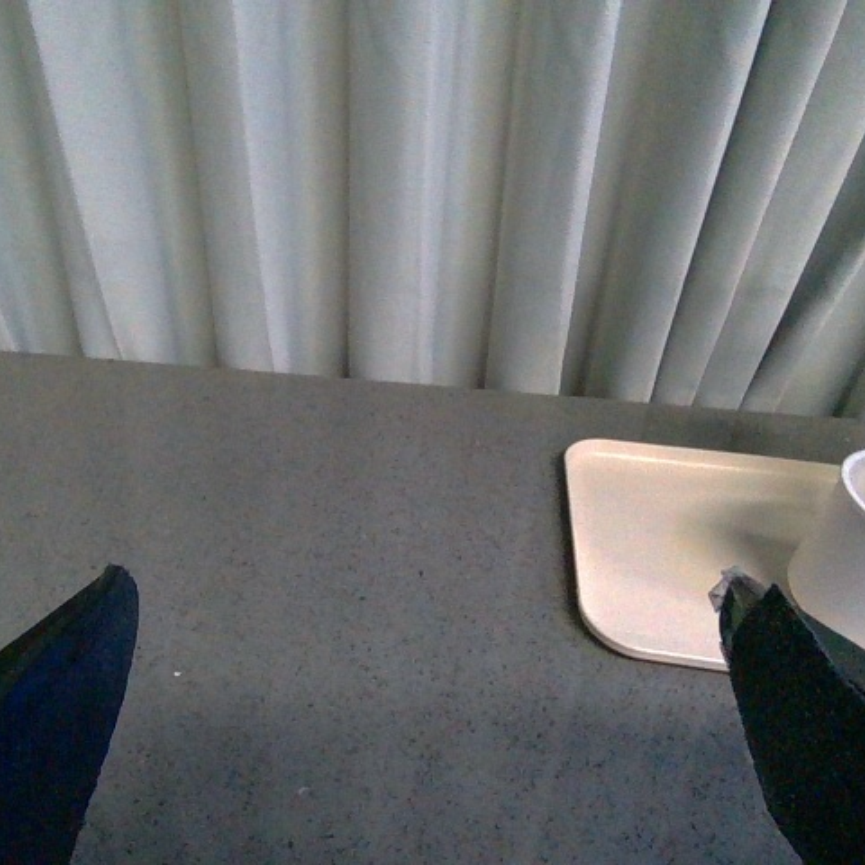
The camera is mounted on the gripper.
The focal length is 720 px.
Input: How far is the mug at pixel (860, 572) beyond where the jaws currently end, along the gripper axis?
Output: 0.209 metres more.
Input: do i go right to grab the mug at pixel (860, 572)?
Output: yes
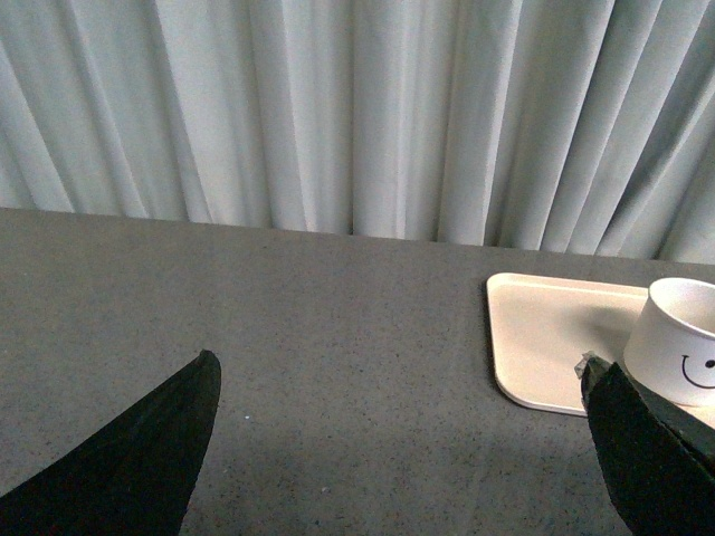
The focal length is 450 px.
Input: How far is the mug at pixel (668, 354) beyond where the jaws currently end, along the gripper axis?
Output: 0.209 metres more.
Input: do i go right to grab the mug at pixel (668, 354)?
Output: yes
